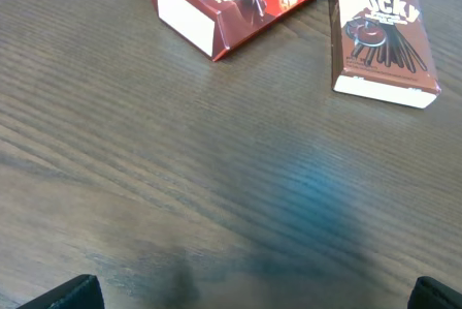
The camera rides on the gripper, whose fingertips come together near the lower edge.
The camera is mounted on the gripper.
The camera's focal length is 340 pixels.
Measured only along the gripper's pointing direction, how far away from the fingertips is the brown snack box at pixel (x=385, y=69)? I need it in meters.

About 0.178 m.

Check whether the brown snack box at pixel (x=385, y=69) lies right of the TCP.

yes

